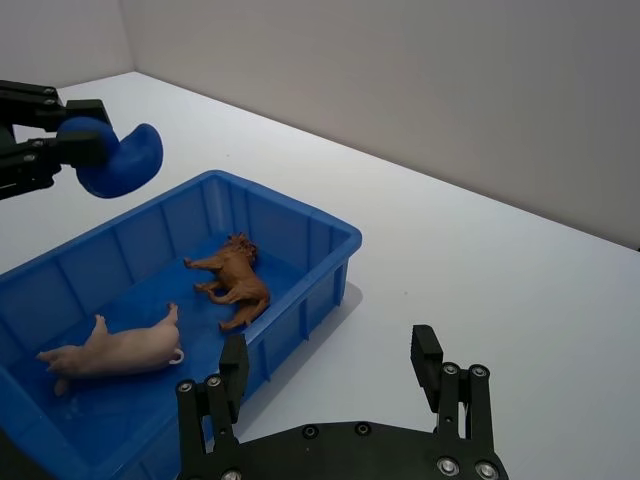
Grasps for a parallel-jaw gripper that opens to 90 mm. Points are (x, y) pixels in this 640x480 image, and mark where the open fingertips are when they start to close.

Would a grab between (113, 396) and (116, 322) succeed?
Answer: Yes

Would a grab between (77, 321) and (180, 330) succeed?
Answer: No

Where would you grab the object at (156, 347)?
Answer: [[116, 322], [121, 394]]

